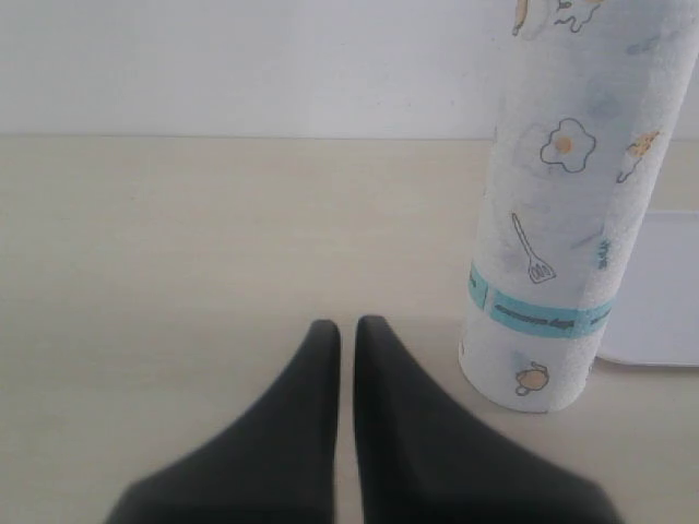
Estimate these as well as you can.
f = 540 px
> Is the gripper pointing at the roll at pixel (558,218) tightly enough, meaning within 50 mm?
no
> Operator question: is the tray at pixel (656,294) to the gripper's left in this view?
no
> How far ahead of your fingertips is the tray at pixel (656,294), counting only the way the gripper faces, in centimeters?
approximately 27.7 cm
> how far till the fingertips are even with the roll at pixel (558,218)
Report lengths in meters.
approximately 0.147 m
